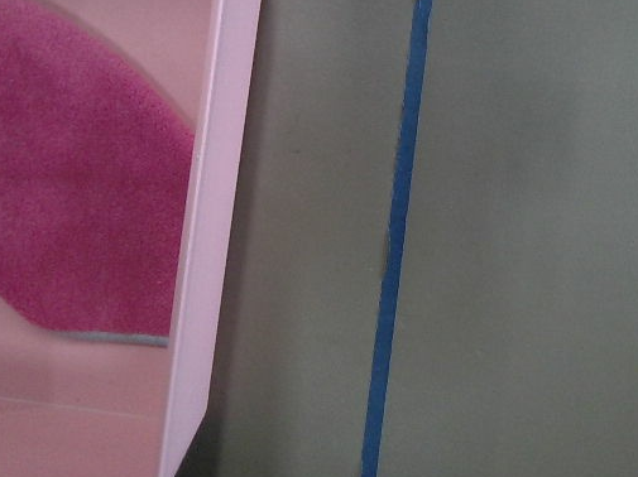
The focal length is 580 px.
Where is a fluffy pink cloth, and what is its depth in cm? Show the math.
Location: (90, 153)
Endpoints: (89, 35), (89, 331)
Span in the image = 331 - 35 = 296 px
Physical span ≈ 16.6 cm
Depth = focal length · physical span / span in the image = 580 · 16.6 / 296 = 32.5 cm
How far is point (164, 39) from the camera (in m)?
0.327
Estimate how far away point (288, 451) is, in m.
0.341
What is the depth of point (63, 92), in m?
0.325
